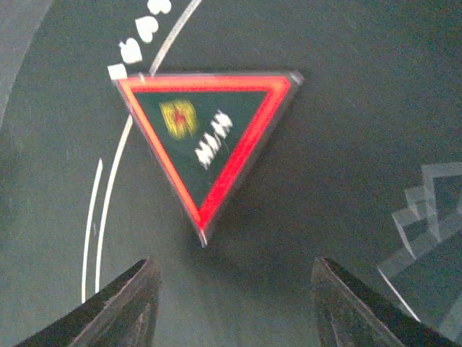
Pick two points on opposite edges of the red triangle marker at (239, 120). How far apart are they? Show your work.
Actual size ≈ 5.5 cm
Opposite edges: (161, 163), (296, 89)
Size in pixels = √((296 − 161)² + (163 − 89)²) = 154 px
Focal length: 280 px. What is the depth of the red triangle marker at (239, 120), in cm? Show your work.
Distance = focal length × actual size / size in pixels = 280 × 5.5 / 154 = 10.0 cm
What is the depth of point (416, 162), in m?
0.105
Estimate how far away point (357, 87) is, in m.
0.106
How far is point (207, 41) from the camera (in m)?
0.109
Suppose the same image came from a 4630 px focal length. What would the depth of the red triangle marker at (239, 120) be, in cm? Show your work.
Distance = focal length × actual size / size in pixels = 4630 × 5.5 / 154 = 165.4 cm
